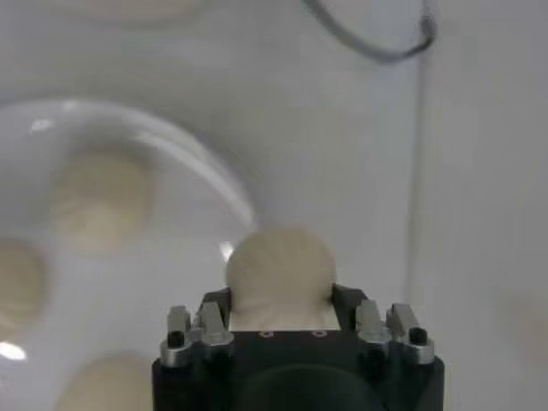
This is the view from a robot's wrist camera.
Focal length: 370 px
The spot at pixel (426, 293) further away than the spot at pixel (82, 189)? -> Yes.
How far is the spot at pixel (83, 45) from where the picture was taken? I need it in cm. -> 32.1
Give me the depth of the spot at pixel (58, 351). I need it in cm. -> 30.0
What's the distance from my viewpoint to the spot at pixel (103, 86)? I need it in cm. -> 32.7
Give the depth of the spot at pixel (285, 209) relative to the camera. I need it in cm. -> 39.8
